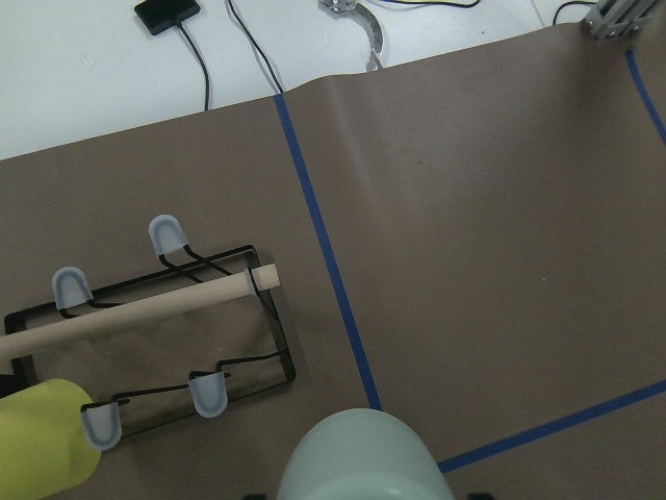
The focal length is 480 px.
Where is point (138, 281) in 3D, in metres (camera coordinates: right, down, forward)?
(-0.181, 0.028, 0.451)

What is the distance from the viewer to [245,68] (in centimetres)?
63.5

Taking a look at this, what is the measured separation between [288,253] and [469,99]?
261 millimetres

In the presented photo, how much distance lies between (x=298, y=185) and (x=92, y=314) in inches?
10.27

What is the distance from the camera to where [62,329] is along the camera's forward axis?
269 millimetres

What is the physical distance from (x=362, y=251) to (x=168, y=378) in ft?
0.709

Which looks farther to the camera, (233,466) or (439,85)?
(439,85)

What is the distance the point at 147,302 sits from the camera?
0.903 feet

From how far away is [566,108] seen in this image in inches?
20.94

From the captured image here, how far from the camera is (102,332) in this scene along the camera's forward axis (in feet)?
0.897

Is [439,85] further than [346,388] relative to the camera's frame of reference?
Yes

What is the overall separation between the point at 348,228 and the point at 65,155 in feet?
0.959

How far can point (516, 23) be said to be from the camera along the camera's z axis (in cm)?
68.2

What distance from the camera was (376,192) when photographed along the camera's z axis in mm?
494

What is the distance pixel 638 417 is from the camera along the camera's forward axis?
0.457 meters

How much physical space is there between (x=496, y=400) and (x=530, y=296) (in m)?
0.107

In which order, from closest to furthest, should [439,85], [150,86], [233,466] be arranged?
[233,466] → [439,85] → [150,86]

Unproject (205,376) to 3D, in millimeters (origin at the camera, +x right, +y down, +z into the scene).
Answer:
(-76, 74, 288)

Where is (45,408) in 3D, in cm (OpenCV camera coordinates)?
(-18.6, 10.1, 31.0)

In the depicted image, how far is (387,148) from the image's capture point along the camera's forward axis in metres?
0.506

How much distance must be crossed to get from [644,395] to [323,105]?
16.89 inches

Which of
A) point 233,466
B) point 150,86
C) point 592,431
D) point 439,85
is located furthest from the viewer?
point 150,86
